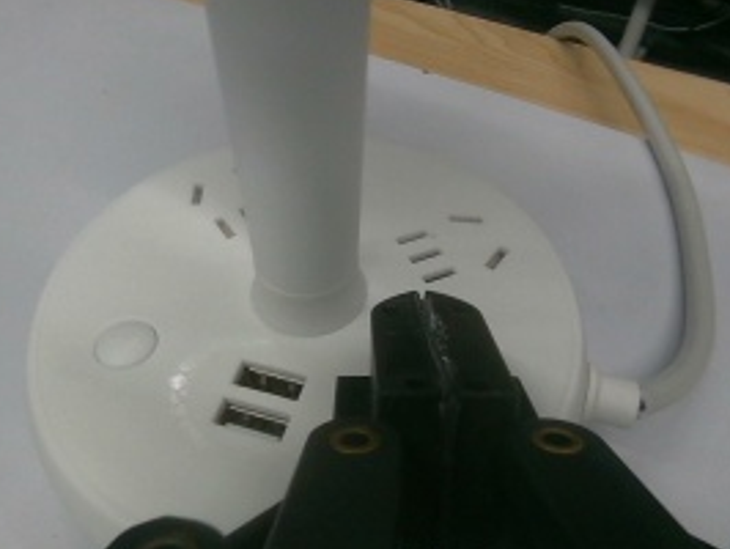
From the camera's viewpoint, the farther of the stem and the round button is the round button.
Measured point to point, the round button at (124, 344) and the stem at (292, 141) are 5.7 cm apart.
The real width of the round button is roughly 1.2 cm.
